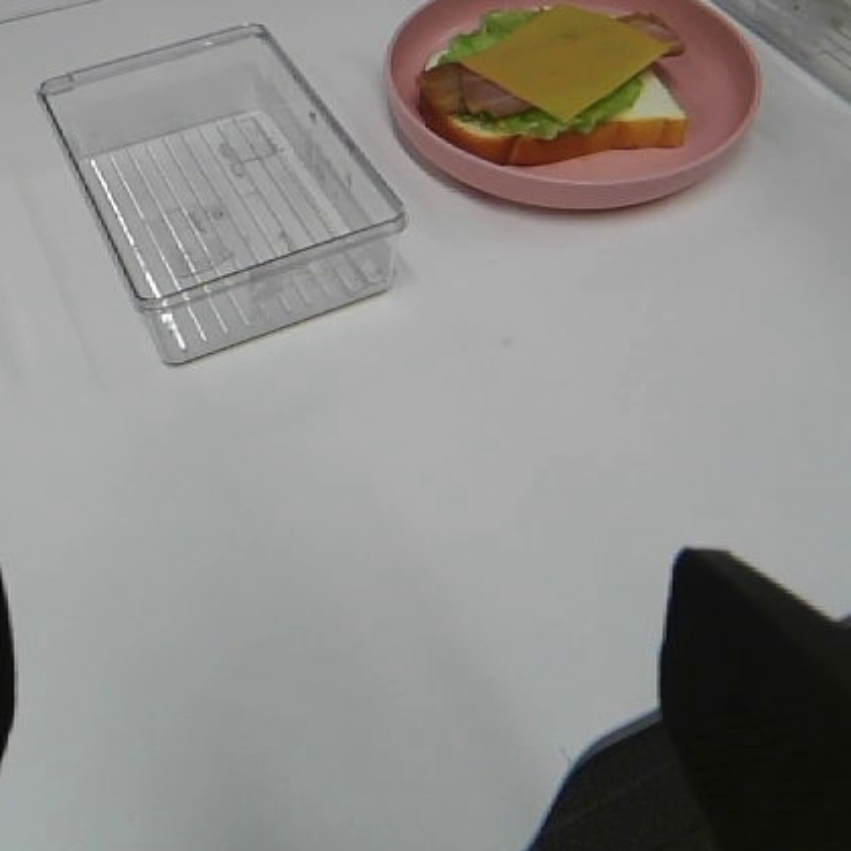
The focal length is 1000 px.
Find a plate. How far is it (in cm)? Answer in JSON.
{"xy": [714, 80], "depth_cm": 58.2}
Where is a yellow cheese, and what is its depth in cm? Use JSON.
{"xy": [570, 55], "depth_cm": 56.6}
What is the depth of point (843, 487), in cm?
42.0
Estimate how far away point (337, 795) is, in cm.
34.4
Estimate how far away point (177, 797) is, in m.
0.34
